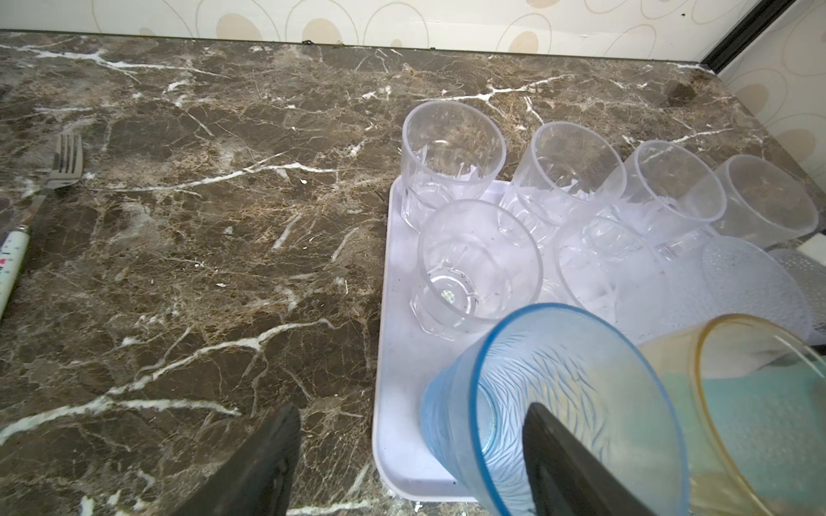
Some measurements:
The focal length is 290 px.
Camera frame vertical offset sign from the tool axis for the fork - Up
remaining TCP advance to the fork - 0.218 meters
side shift to align with the fork - 0.314 meters left
L/R offset from the jaws to the tray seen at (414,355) - 0.006 meters right
